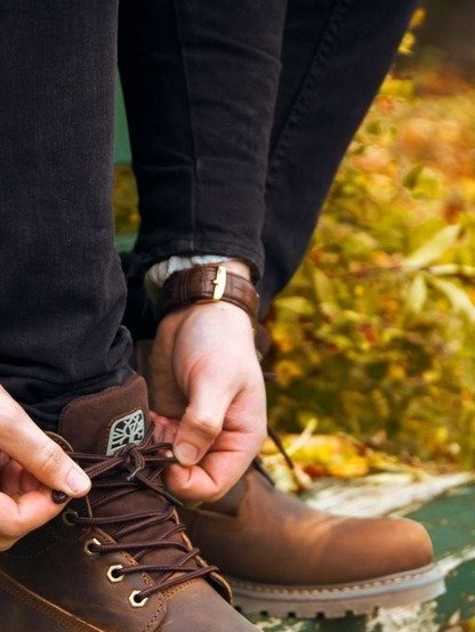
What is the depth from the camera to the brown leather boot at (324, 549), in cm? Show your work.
Edges: (183, 508), (435, 598)
Physical size across the view ≈ 18.8 cm
Size in pixels = sqrt((435 - 183)^2 + (598 - 508)^2) = 268 px
Focal length ≈ 2220 px
Depth = focal length * physical size / size in pixels = 2220 * 18.8 / 268 = 155.7 cm
